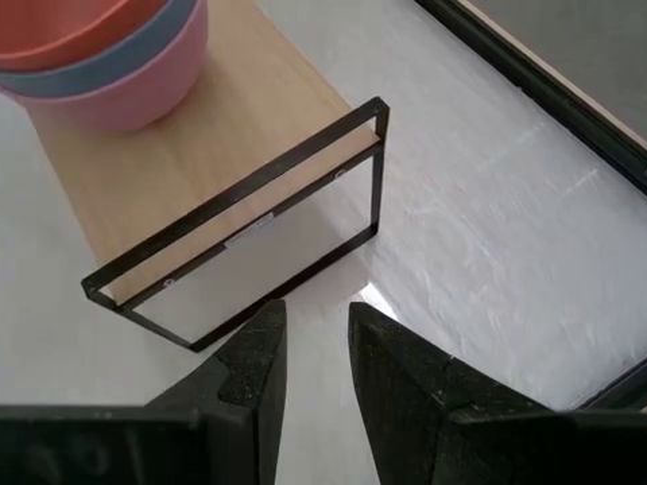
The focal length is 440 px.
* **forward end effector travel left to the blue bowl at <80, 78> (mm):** 165
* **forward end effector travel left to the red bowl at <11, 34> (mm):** 245
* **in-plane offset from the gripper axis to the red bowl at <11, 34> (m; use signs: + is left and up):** (0.206, 0.087)
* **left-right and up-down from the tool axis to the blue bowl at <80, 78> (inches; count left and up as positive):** (4.9, 2.2)
